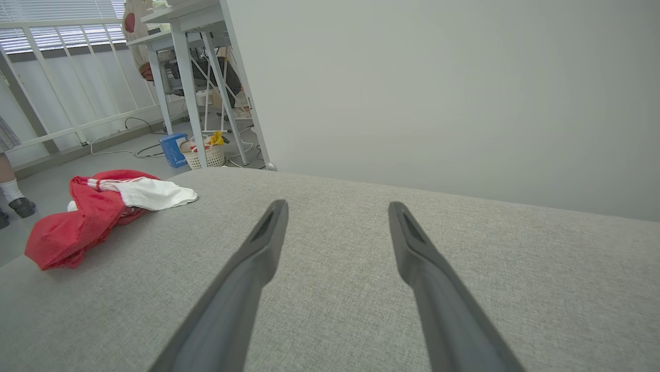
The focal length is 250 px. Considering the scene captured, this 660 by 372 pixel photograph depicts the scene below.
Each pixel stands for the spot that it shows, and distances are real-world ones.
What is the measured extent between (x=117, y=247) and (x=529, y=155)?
25.86 inches

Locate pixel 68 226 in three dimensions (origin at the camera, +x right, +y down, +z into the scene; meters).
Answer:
(-0.303, 0.049, 0.284)

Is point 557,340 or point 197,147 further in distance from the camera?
point 197,147

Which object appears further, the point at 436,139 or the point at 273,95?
the point at 273,95

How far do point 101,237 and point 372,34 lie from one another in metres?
0.559

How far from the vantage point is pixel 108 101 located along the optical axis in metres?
2.502

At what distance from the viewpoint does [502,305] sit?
0.187 metres

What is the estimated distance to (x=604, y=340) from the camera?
0.154 meters

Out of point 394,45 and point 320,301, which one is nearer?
point 320,301

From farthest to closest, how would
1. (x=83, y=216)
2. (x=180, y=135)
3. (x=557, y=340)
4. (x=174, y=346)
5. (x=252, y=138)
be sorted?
(x=252, y=138)
(x=180, y=135)
(x=83, y=216)
(x=557, y=340)
(x=174, y=346)

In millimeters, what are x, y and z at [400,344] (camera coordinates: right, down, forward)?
(49, 110, 173)

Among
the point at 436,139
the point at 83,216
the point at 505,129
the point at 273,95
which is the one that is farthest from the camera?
the point at 273,95

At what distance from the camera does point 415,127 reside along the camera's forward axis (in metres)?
0.529

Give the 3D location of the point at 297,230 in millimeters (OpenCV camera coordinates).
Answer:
(-37, 55, 300)

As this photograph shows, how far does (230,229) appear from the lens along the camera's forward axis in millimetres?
322

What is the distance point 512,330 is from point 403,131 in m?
0.435

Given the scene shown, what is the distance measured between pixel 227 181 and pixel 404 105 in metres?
0.380

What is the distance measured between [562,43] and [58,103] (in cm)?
337.5

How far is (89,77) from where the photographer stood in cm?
233.7

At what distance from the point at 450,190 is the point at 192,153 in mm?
1403

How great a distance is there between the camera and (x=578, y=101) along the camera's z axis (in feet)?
1.217

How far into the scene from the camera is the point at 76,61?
7.291ft

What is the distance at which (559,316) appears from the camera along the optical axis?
0.173 metres
